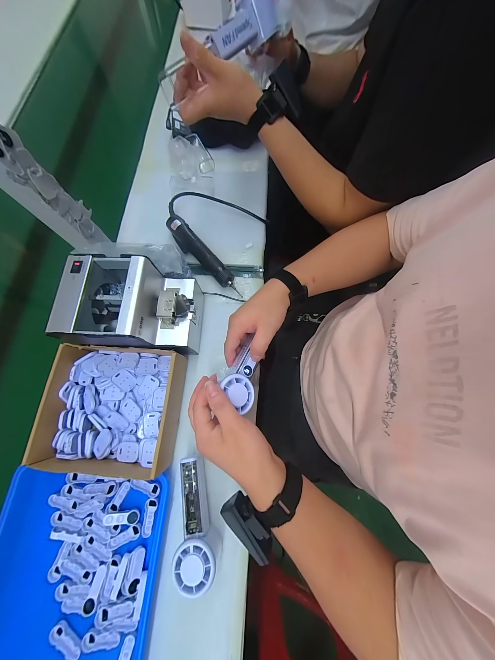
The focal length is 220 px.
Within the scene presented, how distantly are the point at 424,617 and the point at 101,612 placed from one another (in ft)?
1.33

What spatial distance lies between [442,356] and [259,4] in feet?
1.91

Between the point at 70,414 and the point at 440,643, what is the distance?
498 mm

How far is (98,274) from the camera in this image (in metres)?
0.35

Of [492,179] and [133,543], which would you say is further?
[133,543]

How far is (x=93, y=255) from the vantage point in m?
0.33

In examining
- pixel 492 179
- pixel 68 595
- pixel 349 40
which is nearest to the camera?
pixel 492 179

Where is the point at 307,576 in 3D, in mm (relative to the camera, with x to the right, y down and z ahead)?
(65, 269, 236)

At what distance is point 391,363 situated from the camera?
238 millimetres

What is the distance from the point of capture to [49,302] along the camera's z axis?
32.56 inches

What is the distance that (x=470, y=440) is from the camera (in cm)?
15.2

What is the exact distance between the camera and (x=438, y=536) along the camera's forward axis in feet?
0.51

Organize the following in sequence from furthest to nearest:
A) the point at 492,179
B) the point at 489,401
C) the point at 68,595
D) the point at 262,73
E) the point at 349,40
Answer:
the point at 349,40 > the point at 262,73 > the point at 68,595 > the point at 492,179 > the point at 489,401

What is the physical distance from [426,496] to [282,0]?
69.4 cm

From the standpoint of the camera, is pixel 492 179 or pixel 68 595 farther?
pixel 68 595

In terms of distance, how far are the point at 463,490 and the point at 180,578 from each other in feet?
1.12

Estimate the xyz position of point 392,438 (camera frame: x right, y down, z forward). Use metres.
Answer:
(0.136, 0.101, 0.202)

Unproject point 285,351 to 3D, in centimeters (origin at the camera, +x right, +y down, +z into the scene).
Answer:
(9.4, 5.4, 54.0)

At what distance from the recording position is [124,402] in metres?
0.38

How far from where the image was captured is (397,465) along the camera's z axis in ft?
0.63

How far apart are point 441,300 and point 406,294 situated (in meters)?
0.04

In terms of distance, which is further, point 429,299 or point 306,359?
point 306,359

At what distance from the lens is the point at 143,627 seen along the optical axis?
30.7 centimetres
